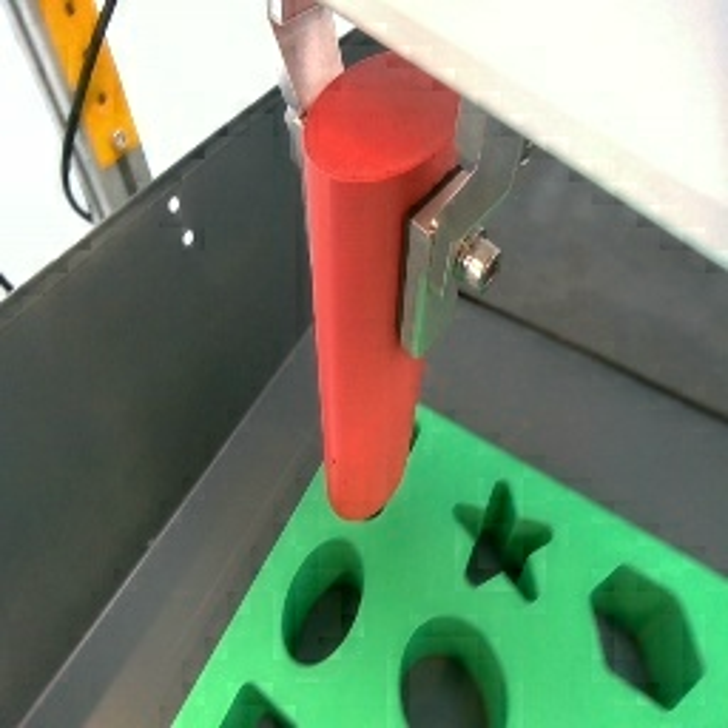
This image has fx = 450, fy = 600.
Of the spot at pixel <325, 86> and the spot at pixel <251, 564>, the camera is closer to the spot at pixel <325, 86>.
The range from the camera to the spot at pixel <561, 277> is 39 cm.
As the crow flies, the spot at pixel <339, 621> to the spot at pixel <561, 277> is 28 cm.
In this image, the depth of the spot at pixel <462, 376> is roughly 38 cm.
